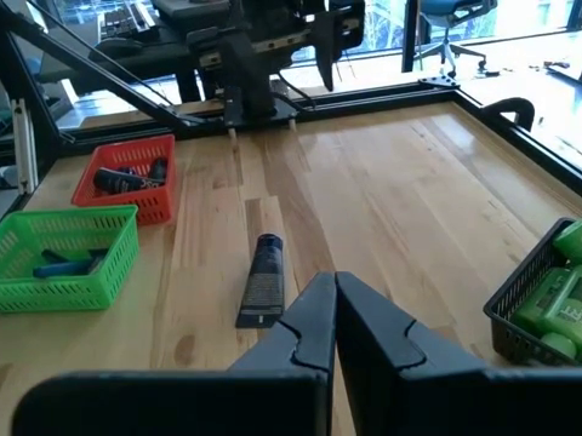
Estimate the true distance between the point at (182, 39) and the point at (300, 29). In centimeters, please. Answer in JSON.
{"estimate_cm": 72.9}
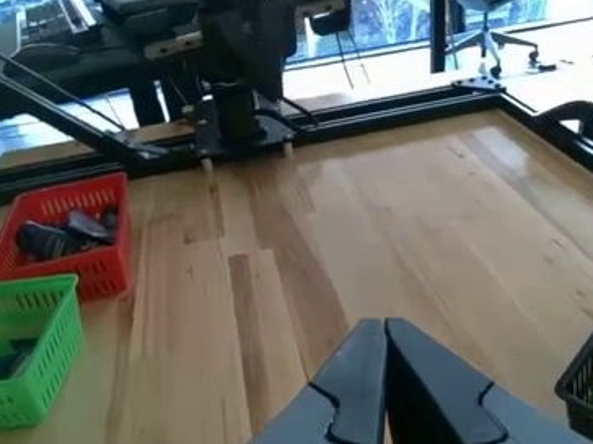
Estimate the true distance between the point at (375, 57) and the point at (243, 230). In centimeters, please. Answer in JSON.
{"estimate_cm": 327.0}
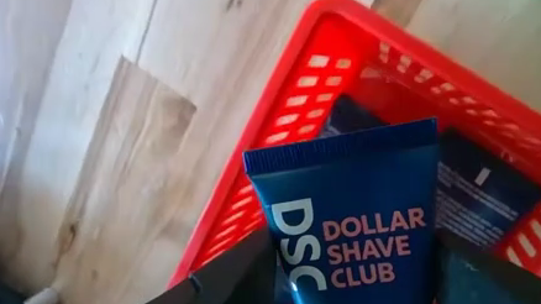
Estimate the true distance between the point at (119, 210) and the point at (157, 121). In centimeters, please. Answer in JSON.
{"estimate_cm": 5.6}
